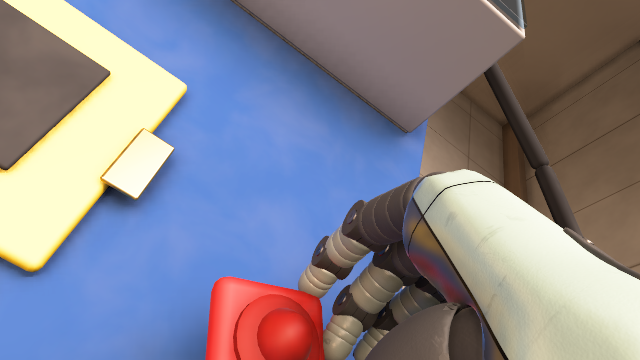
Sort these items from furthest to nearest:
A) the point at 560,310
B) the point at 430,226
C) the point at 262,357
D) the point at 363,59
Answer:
the point at 363,59 → the point at 262,357 → the point at 430,226 → the point at 560,310

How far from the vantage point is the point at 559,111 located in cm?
205.9

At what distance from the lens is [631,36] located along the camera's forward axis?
6.174 ft

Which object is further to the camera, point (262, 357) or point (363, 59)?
point (363, 59)

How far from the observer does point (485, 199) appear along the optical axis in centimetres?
11.7

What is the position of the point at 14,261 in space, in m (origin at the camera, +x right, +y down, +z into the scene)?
(-0.122, 0.033, 0.187)

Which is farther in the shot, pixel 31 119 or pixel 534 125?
pixel 534 125

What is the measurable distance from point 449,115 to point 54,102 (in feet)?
6.498

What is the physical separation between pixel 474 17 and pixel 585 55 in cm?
198.5

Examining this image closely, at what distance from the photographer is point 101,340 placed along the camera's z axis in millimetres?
195

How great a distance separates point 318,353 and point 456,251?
96 mm

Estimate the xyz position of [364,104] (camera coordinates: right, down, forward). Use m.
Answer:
(0.037, -0.063, 0.394)

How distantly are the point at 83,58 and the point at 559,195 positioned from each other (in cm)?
40.7

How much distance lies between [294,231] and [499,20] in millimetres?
201

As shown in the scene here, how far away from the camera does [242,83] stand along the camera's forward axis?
0.322m

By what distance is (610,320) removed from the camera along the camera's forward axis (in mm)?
71

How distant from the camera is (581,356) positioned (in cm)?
7.0

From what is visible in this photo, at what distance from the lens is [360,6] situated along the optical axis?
1.111 feet

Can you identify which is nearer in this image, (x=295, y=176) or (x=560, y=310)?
(x=560, y=310)

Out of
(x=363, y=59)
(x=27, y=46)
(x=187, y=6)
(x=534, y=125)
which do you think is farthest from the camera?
(x=534, y=125)

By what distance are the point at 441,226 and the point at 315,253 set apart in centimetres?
9.2

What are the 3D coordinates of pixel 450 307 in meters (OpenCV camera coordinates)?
(0.028, 0.027, 0.100)

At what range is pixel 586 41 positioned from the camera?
76.32 inches
